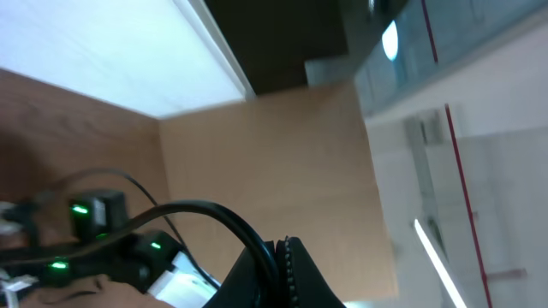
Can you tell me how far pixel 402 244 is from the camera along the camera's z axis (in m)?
3.257

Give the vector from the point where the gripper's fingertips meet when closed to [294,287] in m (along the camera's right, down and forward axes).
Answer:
(0.005, -0.004, -0.033)

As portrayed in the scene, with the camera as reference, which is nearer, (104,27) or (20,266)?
(20,266)

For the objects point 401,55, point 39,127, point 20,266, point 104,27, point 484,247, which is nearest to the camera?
point 20,266

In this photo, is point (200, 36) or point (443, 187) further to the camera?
point (443, 187)

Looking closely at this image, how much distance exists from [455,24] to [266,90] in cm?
162.4

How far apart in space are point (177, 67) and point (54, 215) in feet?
1.348

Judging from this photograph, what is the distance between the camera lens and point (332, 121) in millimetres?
1016

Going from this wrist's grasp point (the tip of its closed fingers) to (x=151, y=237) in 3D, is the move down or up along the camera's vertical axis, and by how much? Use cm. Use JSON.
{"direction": "down", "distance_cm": 9.1}

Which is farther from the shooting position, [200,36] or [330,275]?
[330,275]

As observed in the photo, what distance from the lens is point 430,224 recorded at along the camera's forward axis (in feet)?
10.326

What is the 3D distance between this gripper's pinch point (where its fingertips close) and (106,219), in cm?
38.0

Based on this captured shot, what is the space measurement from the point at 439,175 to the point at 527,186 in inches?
28.35

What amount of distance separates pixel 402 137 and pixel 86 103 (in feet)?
10.792

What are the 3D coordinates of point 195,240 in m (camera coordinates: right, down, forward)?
(-0.306, 0.329, 1.057)

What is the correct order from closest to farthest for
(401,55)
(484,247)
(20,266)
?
(20,266), (401,55), (484,247)

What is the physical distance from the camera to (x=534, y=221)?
8.263ft

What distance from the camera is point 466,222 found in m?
2.918

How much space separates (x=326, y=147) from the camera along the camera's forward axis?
1019 mm

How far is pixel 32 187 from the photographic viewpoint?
0.509 m

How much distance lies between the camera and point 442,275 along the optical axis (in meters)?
2.924

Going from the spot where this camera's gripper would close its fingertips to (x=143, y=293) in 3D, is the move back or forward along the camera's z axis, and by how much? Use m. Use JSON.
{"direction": "forward", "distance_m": 0.293}

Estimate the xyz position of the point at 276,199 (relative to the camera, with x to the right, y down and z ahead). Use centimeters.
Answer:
(0.1, 16.9, 103.6)

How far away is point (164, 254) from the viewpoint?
1.325 ft

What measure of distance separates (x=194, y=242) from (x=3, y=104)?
2.394 feet

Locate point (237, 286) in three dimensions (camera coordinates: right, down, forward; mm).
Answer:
(-9, 29, 62)

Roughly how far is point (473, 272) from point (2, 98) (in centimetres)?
373.5
